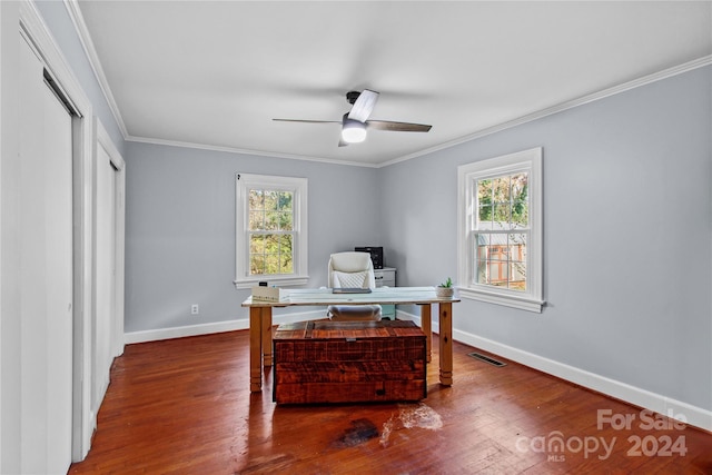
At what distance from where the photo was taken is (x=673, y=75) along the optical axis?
96.7 inches

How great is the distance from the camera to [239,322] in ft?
15.5

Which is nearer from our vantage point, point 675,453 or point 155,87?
point 675,453

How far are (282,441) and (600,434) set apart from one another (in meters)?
2.04

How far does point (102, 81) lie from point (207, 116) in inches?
36.2

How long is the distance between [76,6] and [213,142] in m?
2.66

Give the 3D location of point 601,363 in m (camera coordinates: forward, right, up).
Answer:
(2.88, 1.97, -1.01)

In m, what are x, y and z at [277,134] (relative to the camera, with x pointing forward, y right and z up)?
(3.98, -0.87, 1.15)

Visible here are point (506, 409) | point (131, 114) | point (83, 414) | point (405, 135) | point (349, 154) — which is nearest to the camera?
point (83, 414)

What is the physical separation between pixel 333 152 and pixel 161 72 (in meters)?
2.63

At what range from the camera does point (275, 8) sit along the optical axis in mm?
1810

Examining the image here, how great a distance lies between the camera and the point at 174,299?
4363 mm

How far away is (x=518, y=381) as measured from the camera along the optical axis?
312 cm

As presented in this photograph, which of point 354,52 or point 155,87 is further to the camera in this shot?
point 155,87

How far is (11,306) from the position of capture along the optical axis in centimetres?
97

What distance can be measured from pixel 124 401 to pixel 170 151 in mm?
2821

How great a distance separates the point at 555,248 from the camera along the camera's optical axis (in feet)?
10.6

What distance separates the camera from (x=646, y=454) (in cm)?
213

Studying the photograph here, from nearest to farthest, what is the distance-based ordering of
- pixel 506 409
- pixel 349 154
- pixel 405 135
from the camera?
1. pixel 506 409
2. pixel 405 135
3. pixel 349 154

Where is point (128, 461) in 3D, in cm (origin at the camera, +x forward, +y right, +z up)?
(204, -129, -127)

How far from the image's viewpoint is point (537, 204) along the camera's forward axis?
11.0 ft

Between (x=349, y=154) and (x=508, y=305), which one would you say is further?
(x=349, y=154)

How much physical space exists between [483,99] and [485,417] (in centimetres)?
247
